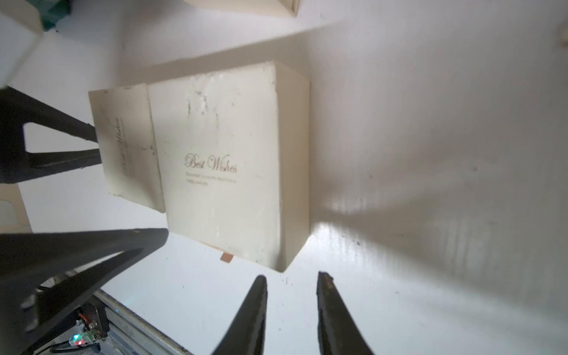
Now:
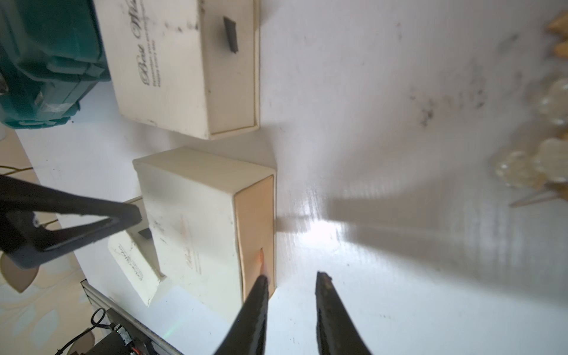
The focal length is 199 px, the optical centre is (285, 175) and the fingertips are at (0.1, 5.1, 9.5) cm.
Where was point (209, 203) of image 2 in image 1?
[243, 83]
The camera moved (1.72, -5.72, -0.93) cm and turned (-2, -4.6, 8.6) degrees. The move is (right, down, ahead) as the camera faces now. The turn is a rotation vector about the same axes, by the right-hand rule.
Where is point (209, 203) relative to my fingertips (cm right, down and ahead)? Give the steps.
Same point in image 1: (243, 83)
Lens distortion: small
With the camera's turn undone = (243, 83) rotated by (2, 4.6, -8.6) degrees = (245, 82)
Disparity in y = 82 - 203 = -121 px
Pixels from centre = 82 - 175 = -93 px
Depth = (focal length × move down - pixels from centre × move ahead) / disparity = (199 × (-5.72) - (-93) × (-0.93)) / (-121) = (-1138.28 - 86.49) / (-121) = -1224.77 / (-121) = 10.1 cm
Right of the camera = (x - centre x) × depth / focal length = (209 - 285) × 10.1 / 199 = -3.9 cm
Down from the camera = (y - centre y) × depth / focal length = (203 - 175) × 10.1 / 199 = 1.4 cm
Offset = (right, down, depth) - fingertips = (-3.9, 1.4, 10.1) - (0.1, 5.1, 9.5) = (-4.0, -3.7, 0.6) cm
Between the fingers? no
